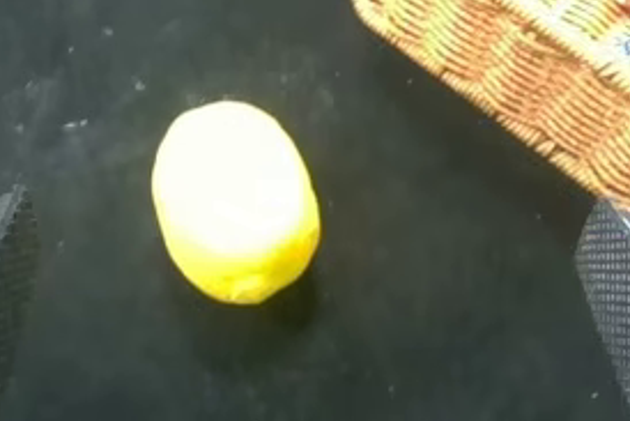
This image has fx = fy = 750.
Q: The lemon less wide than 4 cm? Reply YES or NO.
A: NO
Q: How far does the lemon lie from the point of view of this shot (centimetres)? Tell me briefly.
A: 27.1 cm or so.
